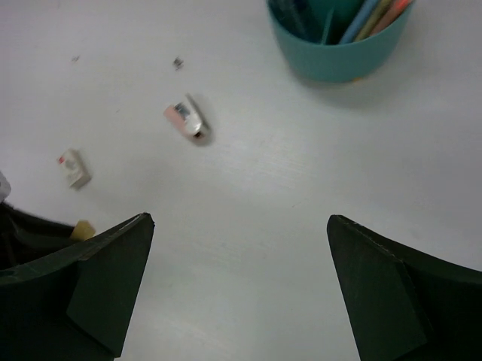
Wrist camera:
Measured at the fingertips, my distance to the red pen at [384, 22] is 10.2 inches.
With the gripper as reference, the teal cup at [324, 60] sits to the right.
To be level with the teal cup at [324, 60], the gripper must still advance 8.1 inches.
